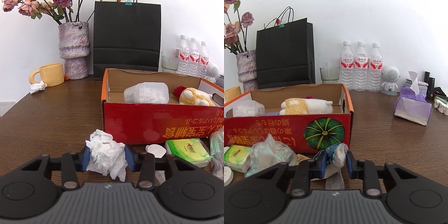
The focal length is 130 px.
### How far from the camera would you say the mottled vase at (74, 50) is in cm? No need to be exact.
44 cm.

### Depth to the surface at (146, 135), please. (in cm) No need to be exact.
17 cm.

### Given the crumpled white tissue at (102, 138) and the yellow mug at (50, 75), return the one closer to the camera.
The crumpled white tissue.

